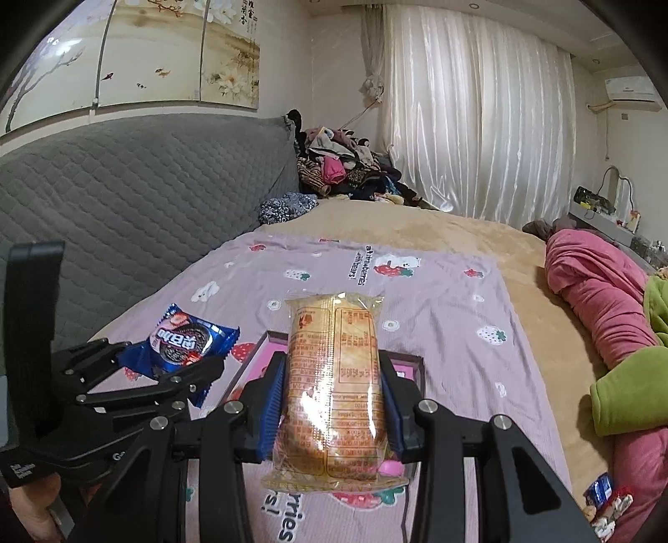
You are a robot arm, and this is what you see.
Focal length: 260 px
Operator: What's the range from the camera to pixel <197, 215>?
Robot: 34.1 in
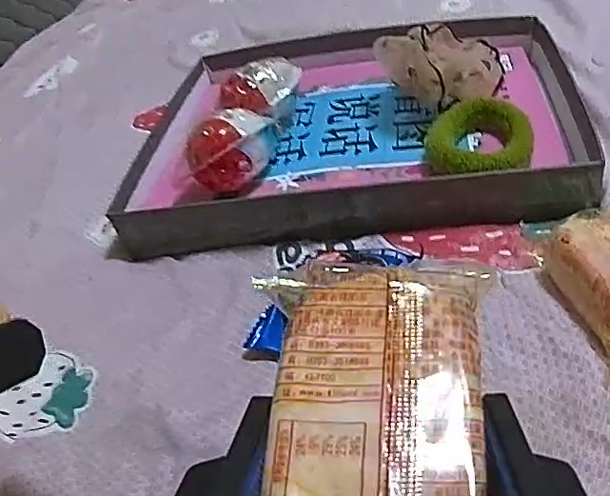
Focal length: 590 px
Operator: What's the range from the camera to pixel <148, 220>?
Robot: 14.1 in
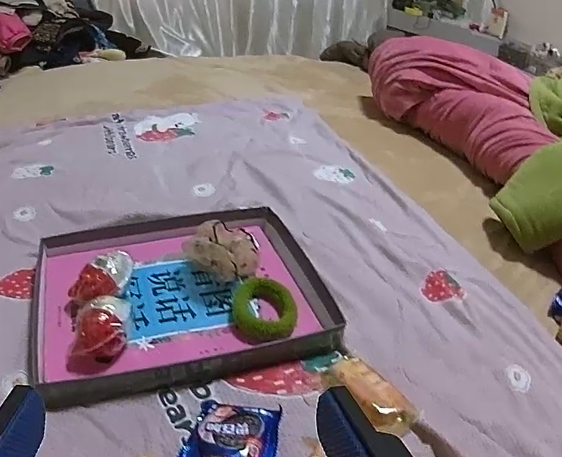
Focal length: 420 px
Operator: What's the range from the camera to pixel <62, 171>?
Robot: 26.0 in
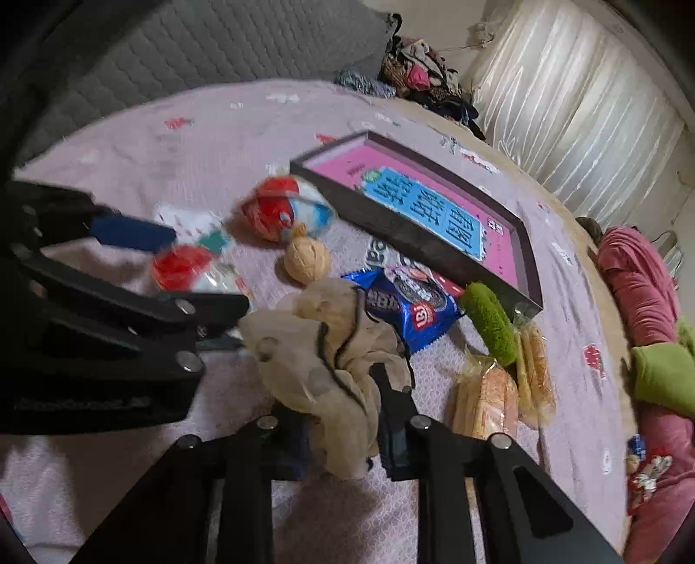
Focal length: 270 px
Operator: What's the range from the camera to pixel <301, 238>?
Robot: 6.9 in
